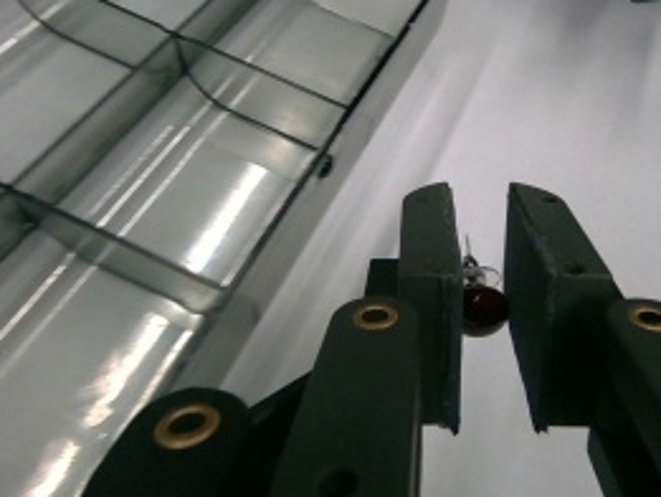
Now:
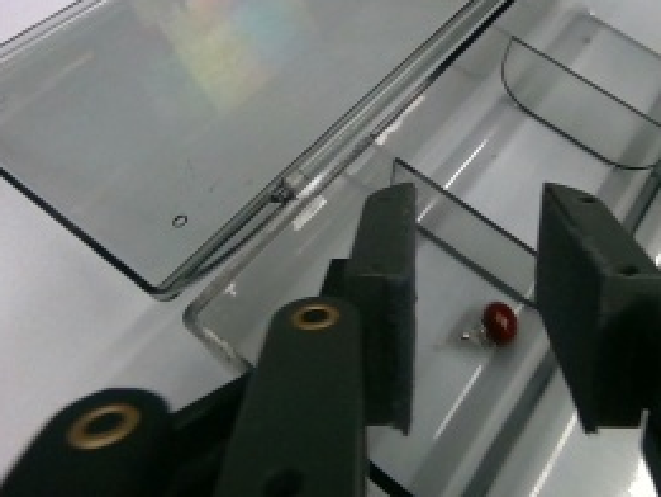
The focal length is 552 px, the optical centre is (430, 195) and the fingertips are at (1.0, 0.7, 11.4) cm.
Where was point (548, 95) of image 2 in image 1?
[91, 22]
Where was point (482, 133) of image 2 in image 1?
out of view
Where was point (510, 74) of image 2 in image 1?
[45, 9]
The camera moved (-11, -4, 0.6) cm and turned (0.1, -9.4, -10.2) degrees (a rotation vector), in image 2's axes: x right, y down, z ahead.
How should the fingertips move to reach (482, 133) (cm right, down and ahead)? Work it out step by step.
Match in image 1: out of view, so can't triangulate
Depth by eye ≈ 17.9 cm
Right of the camera = (x - centre x) · depth / focal length = (482 - 430) · 17.9 / 552 = 1.7 cm
Down from the camera = (y - centre y) · depth / focal length = (133 - 195) · 17.9 / 552 = -2.0 cm
Offset = (right, down, depth) - fingertips = (1.7, -2.0, 17.9) - (1.0, 0.7, 11.4) = (0.7, -2.7, 6.5) cm
Between the fingers? no
